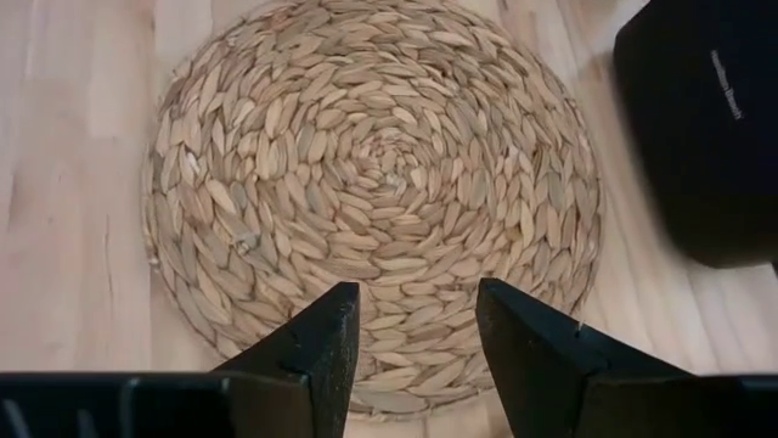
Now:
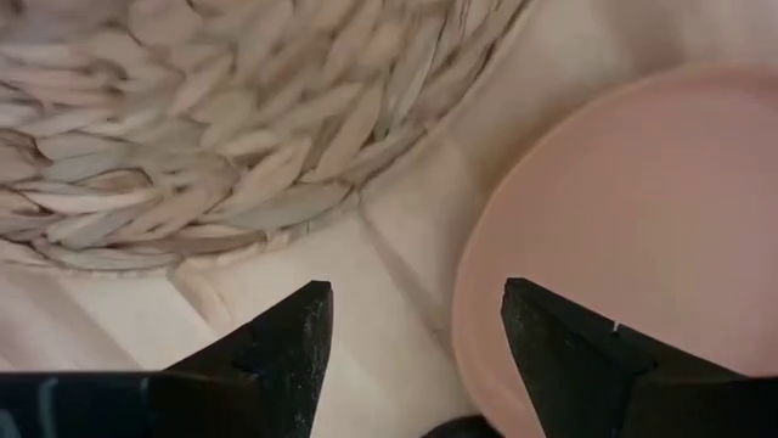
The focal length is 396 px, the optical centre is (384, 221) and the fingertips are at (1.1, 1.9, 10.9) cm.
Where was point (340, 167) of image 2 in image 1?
[430, 391]
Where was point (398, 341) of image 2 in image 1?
out of view
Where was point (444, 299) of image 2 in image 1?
out of view
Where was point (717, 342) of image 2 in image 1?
out of view
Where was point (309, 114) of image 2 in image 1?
[426, 359]
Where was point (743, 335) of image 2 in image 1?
out of view
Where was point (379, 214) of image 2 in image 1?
[433, 429]
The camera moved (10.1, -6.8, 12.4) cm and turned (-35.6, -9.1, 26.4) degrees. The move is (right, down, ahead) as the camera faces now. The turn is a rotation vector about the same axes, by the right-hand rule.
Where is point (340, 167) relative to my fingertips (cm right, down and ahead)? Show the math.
Same point in image 1: (430, 391)
Lens distortion: small
Without the rotation = (430, 391) rotated by (35.6, 9.1, -26.4) degrees = (506, 90)
Disparity in x = 506 − 340 = 166 px
Pixels from centre = 506 − 384 = 122 px
Depth = (focal length × move right − pixels from centre × move ahead) / disparity = (396 × 10.1 − 122 × 12.4) / 166 = (3999.6 − 1512.8) / 166 = 2486.8 / 166 = 15.0 cm
Right of the camera = (x − centre x) × depth / focal length = (340 − 384) × 15.0 / 396 = -1.7 cm
Down from the camera = (y − centre y) × depth / focal length = (167 − 221) × 15.0 / 396 = -2.0 cm
From the fingertips = (right, down, depth) − fingertips = (-1.7, -2.0, 15.0) − (1.1, 1.9, 10.9) = (-2.8, -3.9, 4.1) cm
Would the fingertips close on that exact spot? no
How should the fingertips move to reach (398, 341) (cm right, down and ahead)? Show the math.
Same point in image 1: out of view, so can't triangulate
Depth by eye ≈ 18.0 cm
Right of the camera = (x − centre x) × depth / focal length = (398 − 384) × 18.0 / 396 = 0.6 cm
Down from the camera = (y − centre y) × depth / focal length = (341 − 221) × 18.0 / 396 = 5.5 cm
From the fingertips = (right, down, depth) − fingertips = (0.6, 5.5, 18.0) − (1.1, 1.9, 10.9) = (-0.5, 3.6, 7.1) cm
Would the fingertips close on that exact spot? no
